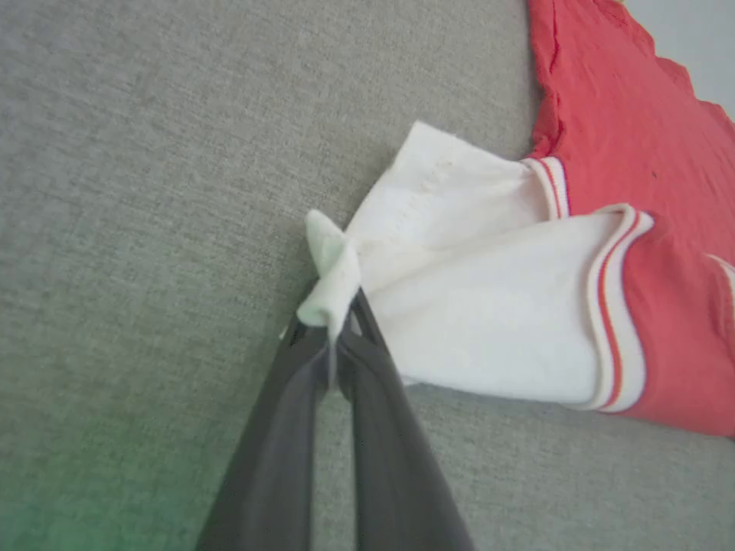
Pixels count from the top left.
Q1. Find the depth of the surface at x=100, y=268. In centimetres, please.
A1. 8.5 cm

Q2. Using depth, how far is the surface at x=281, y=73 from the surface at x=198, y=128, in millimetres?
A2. 38 mm

